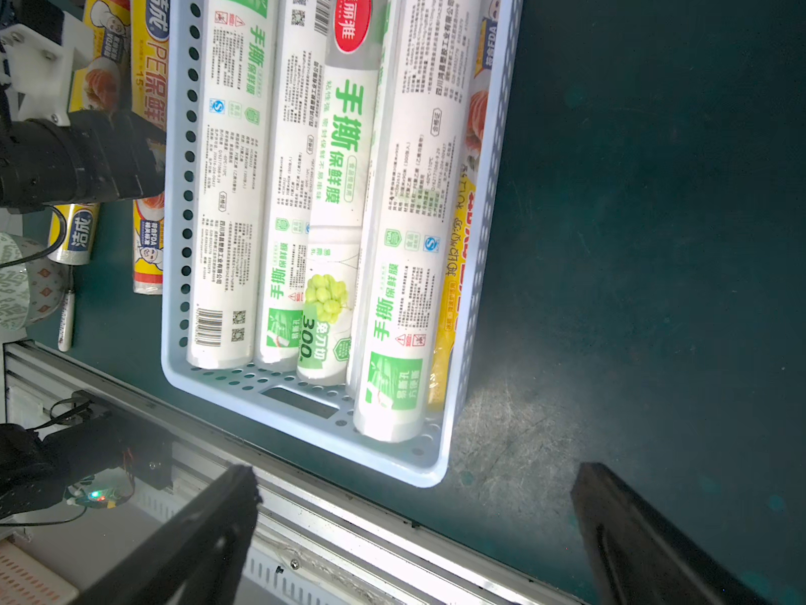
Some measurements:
The depth of the basket at pixel (299, 408) is 25 cm.
